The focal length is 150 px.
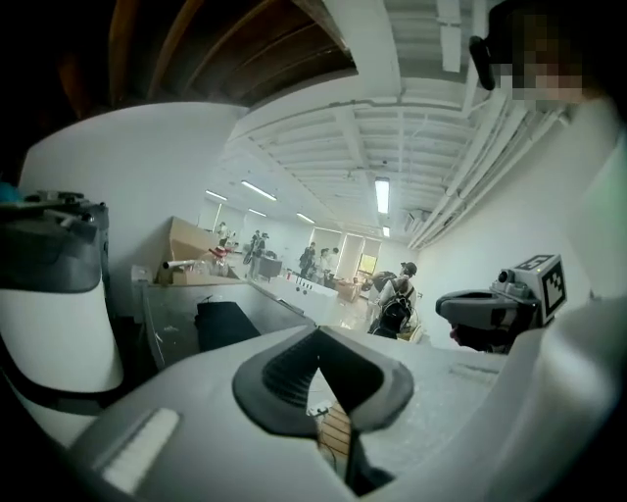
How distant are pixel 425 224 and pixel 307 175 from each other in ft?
8.25

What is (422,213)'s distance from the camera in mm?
2547

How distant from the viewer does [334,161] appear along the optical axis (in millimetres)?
2066

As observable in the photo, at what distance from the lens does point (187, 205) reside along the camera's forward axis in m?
1.12

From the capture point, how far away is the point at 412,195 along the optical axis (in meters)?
2.18

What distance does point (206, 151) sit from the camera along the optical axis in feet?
3.51

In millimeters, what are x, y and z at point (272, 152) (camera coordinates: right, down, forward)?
(-723, -1732, 2211)

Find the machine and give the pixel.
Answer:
[55, 323]

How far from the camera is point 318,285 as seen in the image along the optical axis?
337.6 centimetres

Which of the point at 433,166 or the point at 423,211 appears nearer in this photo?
the point at 433,166

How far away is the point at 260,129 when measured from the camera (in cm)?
138.3

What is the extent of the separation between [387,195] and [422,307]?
2440 millimetres

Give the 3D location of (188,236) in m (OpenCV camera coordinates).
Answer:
(-1.148, -0.144, 1.099)

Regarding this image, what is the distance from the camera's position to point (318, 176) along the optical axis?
2693 millimetres

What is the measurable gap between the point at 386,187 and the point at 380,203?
0.58 m

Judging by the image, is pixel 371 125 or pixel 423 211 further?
pixel 423 211

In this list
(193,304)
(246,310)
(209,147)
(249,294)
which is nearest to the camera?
(193,304)

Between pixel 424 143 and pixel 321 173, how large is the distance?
1.77 meters
